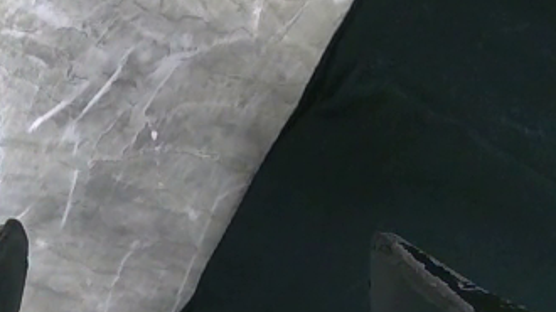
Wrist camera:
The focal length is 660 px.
Q1. Does the end effector have to travel left to line up with the black cloth located at column 533, row 102? Answer yes or no.
A1. no

Q2. How far does the hand have to reach forward to get level with the black cloth located at column 533, row 102? Reply in plain English.
A2. The approach depth from the fingertips to the black cloth located at column 533, row 102 is about 8.7 cm.

